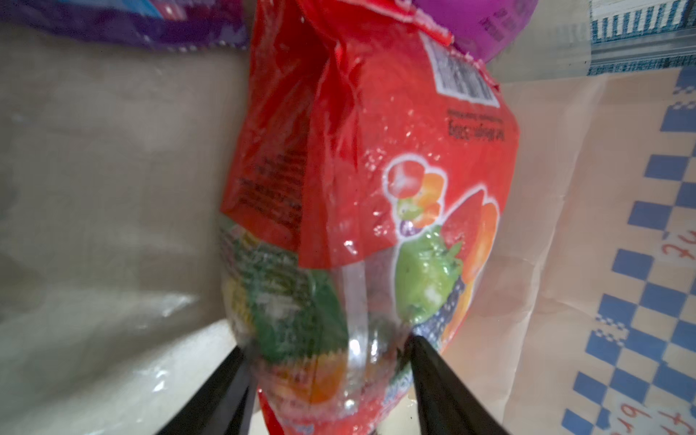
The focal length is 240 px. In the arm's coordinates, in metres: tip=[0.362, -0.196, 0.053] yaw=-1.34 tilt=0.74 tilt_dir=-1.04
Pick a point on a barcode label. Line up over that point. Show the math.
Barcode label: at (461, 73)
Where the gripper would land: (332, 350)
Offset right in the picture ≈ 0.045 m
Offset up in the picture ≈ 0.095 m
Picture right, in the arm's axes = (cos(yaw), sin(yaw)) = (cos(-1.34), sin(-1.34)) = (0.229, -0.973)
Picture up, in the arm's axes = (-sin(yaw), cos(yaw)) = (0.973, 0.229)
Move = offset right × picture right + offset up × picture up = 0.045 × (0.229, -0.973) + 0.095 × (0.973, 0.229) = (0.103, -0.022) m
Goal = tip + move = (0.362, -0.196) + (0.103, -0.022) = (0.465, -0.218) m
Length of the move = √(0.103² + (-0.022)²) = 0.105 m
Lined up to begin with (within 0.02 m)? 0.105 ≥ 0.02, so no
